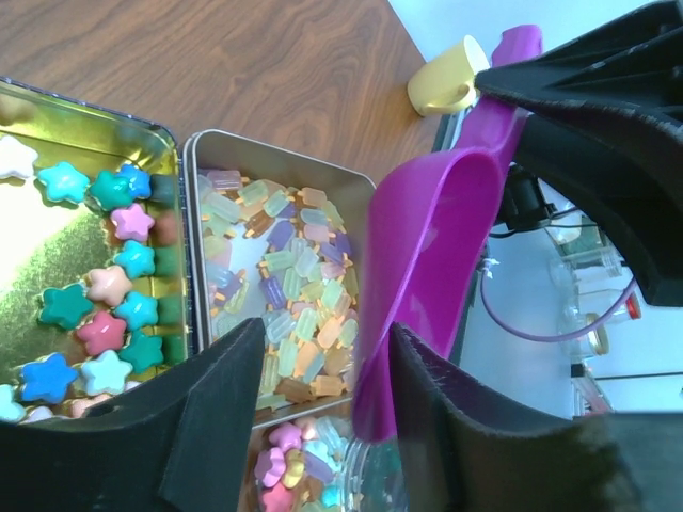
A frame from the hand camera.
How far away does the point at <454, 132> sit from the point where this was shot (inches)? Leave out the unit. 28.0
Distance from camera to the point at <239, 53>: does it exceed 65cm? no
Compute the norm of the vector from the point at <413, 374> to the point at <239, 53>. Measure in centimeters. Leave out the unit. 36.9
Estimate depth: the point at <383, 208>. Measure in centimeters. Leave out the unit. 15.9
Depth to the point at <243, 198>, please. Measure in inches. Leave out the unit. 12.8
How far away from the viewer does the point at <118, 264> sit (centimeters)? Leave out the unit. 24.1
